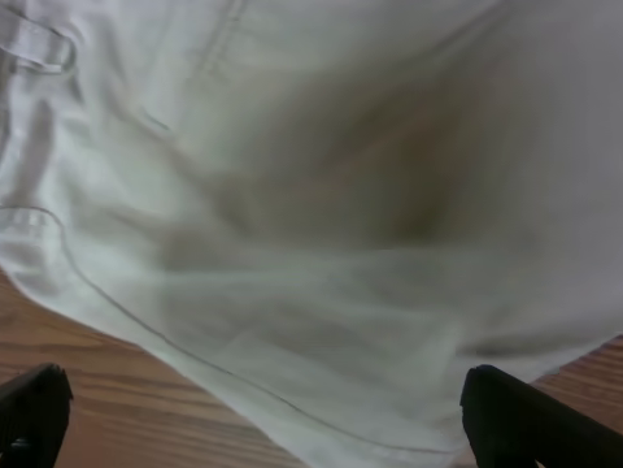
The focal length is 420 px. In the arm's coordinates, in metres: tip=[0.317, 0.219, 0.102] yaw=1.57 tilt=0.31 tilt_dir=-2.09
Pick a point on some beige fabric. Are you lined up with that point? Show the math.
Beige fabric: pixel (339, 194)
Spot straight below the gripper: (328, 245)
Error right in the image ≈ 0.004 m
Error up in the image ≈ 0.024 m
Image right, in the arm's axes = (cos(yaw), sin(yaw)) = (cos(1.57), sin(1.57)) = (0.001, 1.000)
Image up, in the arm's axes = (-sin(yaw), cos(yaw)) = (-1.000, 0.001)
Move = error right · image right + error up · image up = 0.004 · (0.001, 1.000) + 0.024 · (-1.000, 0.001) = (-0.024, 0.004) m
New position = tip + move = (0.317, 0.219) + (-0.024, 0.004) = (0.293, 0.223) m
Length of the move = √((-0.024)² + 0.004²) = 0.024 m
Lined up (within 0.02 m)? 0.024 ≥ 0.02, so no
